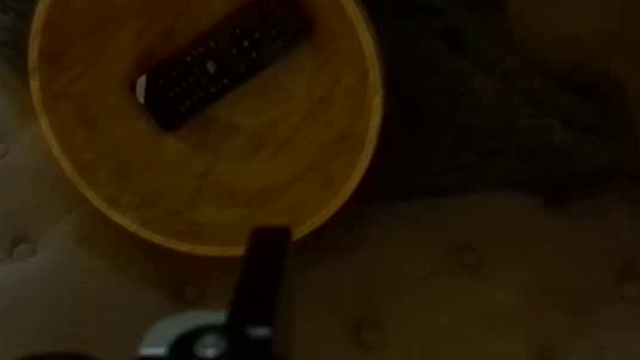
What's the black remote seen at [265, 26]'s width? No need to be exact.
2in.

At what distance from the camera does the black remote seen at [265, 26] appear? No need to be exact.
29in.

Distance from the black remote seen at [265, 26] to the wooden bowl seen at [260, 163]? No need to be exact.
5in.

